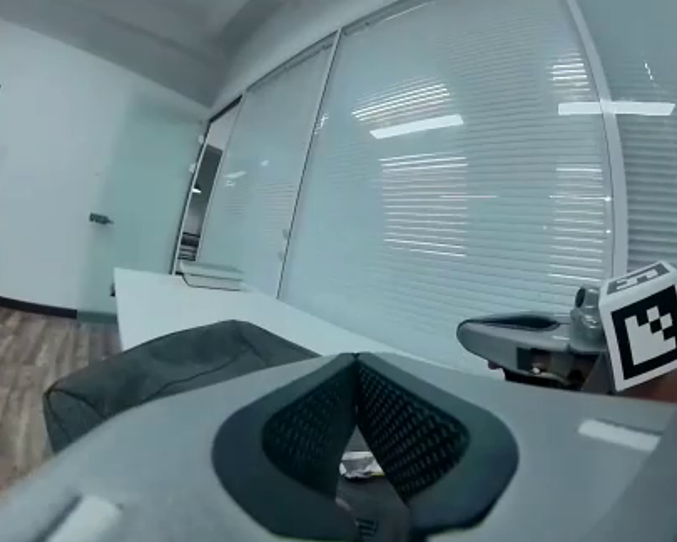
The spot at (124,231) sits 2.117 meters from the camera.
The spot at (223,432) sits 0.060 meters from the camera.
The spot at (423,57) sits 0.723 meters from the camera.
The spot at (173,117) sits 2.175 meters from the camera.
